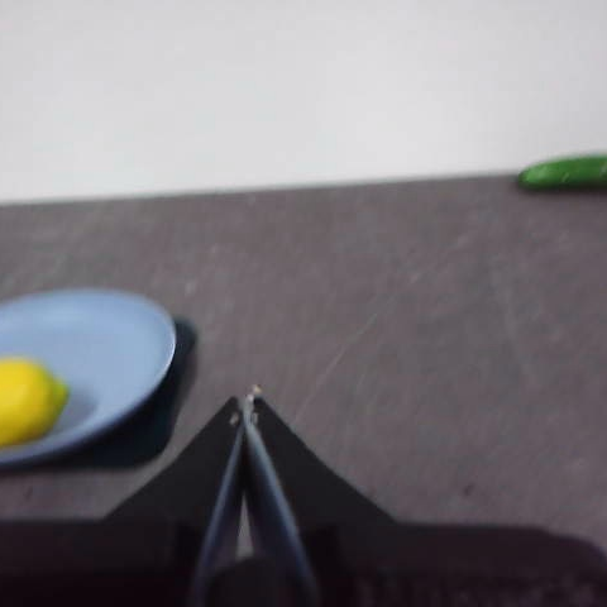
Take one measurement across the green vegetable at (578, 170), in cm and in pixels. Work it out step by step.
Actual size ≈ 4.4 cm
Edge pixels: (578, 156), (578, 190)
Size in the image = 190 − 156 = 34 px
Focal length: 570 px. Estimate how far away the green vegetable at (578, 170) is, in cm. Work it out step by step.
Depth = focal length × actual size ÷ size in the image = 570 × 4.4 ÷ 34 = 73.8 cm
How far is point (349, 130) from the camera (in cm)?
75.5
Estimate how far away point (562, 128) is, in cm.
74.3
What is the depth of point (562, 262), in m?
0.55
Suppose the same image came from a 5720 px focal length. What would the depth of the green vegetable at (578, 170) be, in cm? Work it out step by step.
Depth = focal length × actual size ÷ size in the image = 5720 × 4.4 ÷ 34 = 740.2 cm
